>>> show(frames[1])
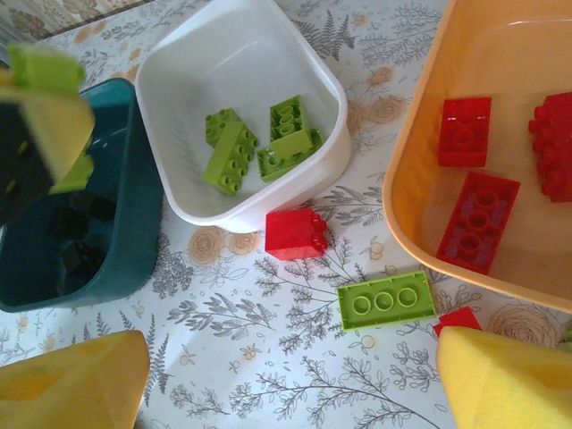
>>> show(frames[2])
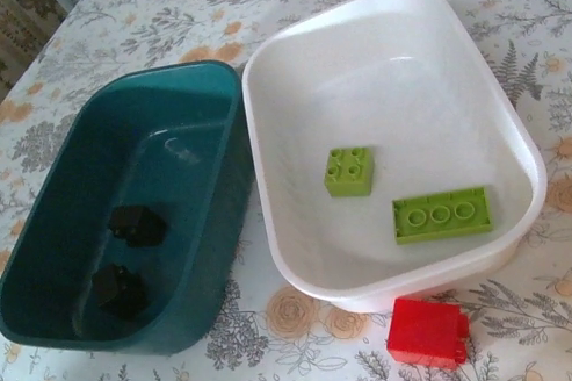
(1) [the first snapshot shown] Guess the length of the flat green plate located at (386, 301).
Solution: 0.065 m
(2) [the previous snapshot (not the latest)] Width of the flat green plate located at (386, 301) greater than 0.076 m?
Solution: no
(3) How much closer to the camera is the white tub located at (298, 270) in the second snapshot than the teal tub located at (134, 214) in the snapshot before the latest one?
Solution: 0.044 m
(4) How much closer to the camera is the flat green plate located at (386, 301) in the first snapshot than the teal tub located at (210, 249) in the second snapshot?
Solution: 0.063 m
